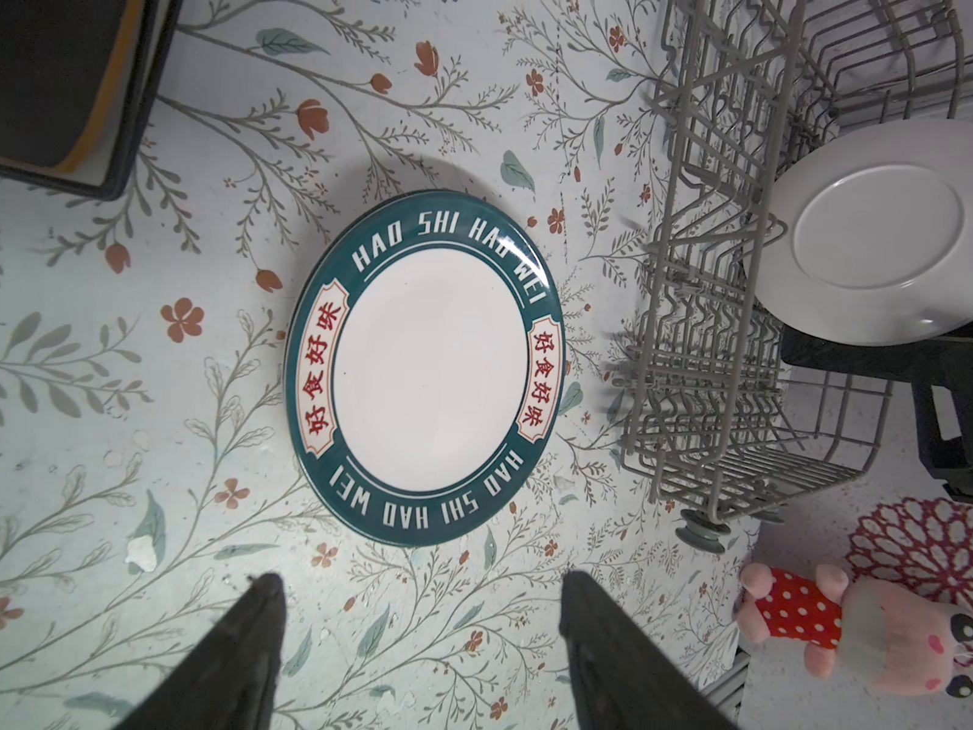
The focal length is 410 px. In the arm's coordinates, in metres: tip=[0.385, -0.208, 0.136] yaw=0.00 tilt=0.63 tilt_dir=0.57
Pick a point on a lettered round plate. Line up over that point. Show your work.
Lettered round plate: pixel (422, 379)
Where the gripper would land: (313, 451)
Gap right in the picture ≈ 0.064 m
Gap up in the picture ≈ 0.023 m
Picture right, in the arm's axes = (cos(yaw), sin(yaw)) = (cos(0.00), sin(0.00)) = (1.000, 0.000)
Picture up, in the arm's axes = (-sin(yaw), cos(yaw)) = (0.000, 1.000)
Move = gap right · picture right + gap up · picture up = 0.064 · (1.000, 0.000) + 0.023 · (0.000, 1.000) = (0.064, 0.023) m
New position = tip + move = (0.385, -0.208) + (0.064, 0.023) = (0.449, -0.185) m
Length of the move = √(0.064² + 0.023²) = 0.068 m
Already lined up (within 0.02 m)? 0.068 ≥ 0.02, so no
